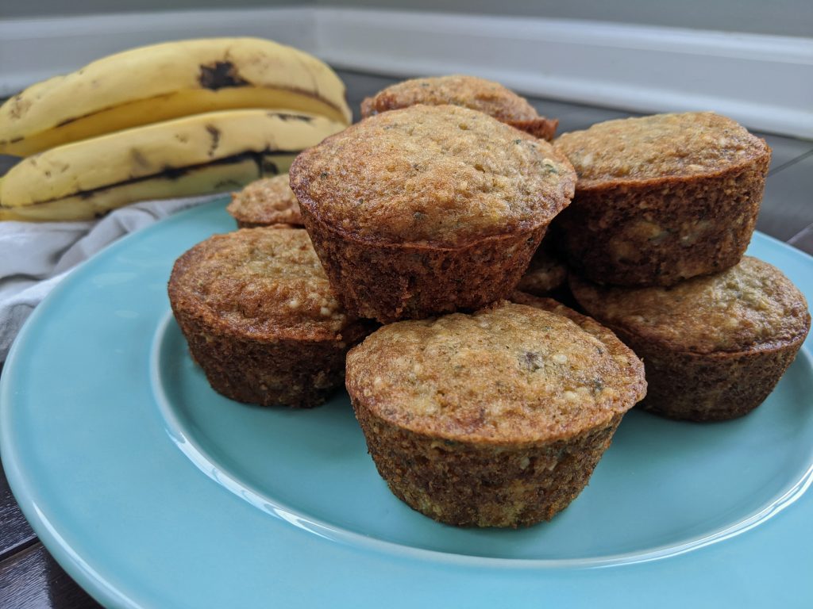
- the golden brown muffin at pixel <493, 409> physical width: 2.7 inches
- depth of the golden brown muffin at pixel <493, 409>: 8.5 inches
